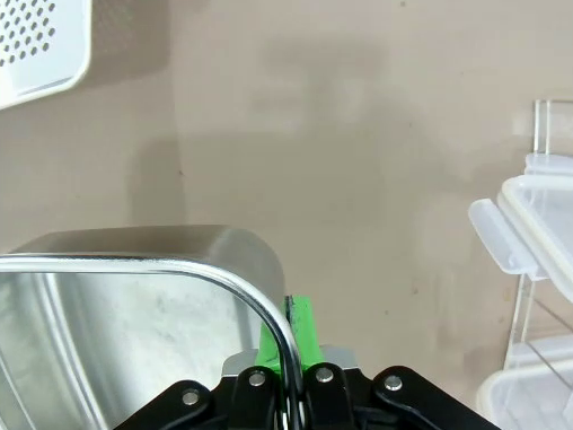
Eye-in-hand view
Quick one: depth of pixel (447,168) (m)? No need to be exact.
~0.28 m
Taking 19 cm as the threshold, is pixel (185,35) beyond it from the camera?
yes
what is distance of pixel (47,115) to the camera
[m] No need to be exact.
~0.29 m
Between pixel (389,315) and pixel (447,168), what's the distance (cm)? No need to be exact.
~12 cm
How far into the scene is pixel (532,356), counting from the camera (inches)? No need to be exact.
~12 in
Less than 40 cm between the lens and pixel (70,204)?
yes
